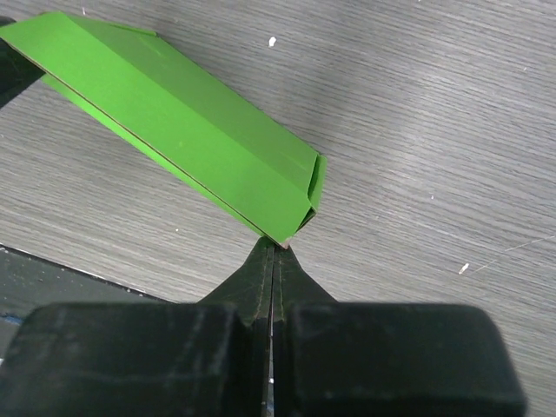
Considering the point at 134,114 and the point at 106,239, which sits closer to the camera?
the point at 134,114

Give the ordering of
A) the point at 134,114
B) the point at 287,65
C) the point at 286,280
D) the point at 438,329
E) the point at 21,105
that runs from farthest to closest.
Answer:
1. the point at 21,105
2. the point at 287,65
3. the point at 134,114
4. the point at 286,280
5. the point at 438,329

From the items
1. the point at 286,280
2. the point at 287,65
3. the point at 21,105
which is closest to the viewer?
the point at 286,280

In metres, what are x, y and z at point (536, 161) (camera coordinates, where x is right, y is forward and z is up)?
(0.151, 0.197, 0.028)

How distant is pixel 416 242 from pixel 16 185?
27.8cm

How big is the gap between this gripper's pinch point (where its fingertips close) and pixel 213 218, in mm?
91

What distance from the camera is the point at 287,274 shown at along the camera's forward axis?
0.103m

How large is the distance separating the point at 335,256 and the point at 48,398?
20.8cm

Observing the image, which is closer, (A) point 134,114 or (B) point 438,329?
(B) point 438,329

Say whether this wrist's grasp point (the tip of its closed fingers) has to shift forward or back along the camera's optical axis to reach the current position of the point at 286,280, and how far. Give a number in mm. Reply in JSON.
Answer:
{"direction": "back", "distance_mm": 51}

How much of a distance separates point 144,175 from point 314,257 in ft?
0.414

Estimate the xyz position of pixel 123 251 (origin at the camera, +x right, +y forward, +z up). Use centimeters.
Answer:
(-11.2, 24.4, -3.1)

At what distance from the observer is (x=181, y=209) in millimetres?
230

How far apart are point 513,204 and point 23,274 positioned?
34.9 cm

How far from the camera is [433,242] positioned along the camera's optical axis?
0.715 ft

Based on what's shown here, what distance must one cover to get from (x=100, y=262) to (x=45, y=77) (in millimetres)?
150

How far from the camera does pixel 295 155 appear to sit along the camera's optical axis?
0.566ft

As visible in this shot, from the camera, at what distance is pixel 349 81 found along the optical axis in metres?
0.196

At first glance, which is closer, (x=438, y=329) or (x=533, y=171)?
(x=438, y=329)

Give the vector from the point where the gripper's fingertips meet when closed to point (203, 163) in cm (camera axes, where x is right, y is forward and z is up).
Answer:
(-2.5, -2.6, 3.4)

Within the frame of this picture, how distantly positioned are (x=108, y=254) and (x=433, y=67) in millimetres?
245

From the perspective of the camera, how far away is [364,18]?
18.6cm

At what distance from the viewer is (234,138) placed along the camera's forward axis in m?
0.134

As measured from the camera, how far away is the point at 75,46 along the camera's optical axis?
122 millimetres

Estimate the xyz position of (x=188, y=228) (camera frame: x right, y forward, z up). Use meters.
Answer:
(-0.062, 0.233, -0.014)

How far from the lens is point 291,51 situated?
0.195 metres

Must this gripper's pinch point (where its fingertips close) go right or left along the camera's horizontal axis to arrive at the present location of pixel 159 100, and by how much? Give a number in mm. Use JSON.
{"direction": "left", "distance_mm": 42}
